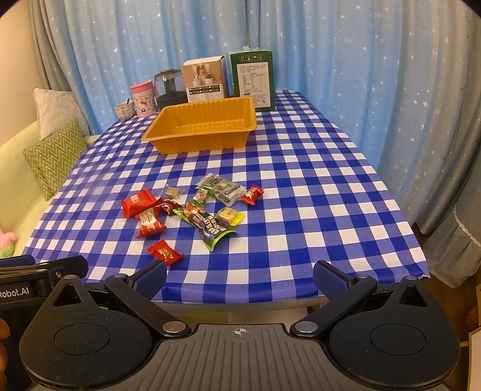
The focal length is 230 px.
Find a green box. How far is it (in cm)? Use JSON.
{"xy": [252, 68], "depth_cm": 57.8}
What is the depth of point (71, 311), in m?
0.052
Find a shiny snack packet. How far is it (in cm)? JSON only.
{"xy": [161, 250], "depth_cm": 30.3}
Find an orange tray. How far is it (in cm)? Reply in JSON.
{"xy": [211, 132], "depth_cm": 46.4}
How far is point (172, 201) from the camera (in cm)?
38.5
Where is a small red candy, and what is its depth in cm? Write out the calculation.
Location: (254, 192)
Endpoints: (245, 202), (258, 186)
Apparent span = sqrt((258 - 245)^2 + (202 - 186)^2) = 21 px
Actual span ≈ 3.5 cm
Distance = focal length * actual span / apparent span = 230 * 3.5 / 21 = 38.3 cm
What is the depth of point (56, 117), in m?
0.987
